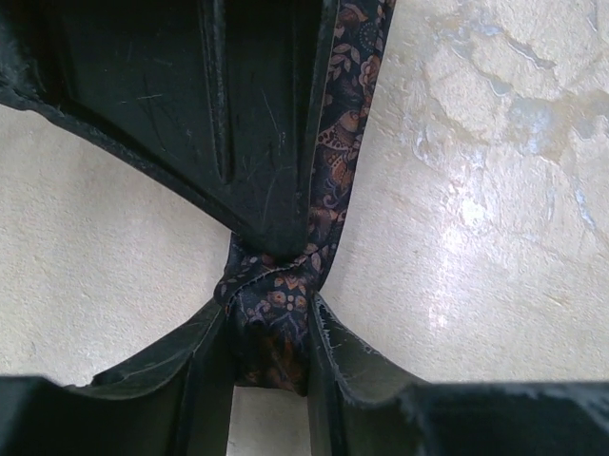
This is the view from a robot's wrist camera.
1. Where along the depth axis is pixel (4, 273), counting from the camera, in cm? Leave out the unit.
15.5
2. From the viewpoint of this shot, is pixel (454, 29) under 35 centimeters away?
Yes
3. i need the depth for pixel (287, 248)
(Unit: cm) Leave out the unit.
12.7
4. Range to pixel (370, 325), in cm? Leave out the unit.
15.6
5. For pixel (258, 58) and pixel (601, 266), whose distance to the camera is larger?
pixel (601, 266)
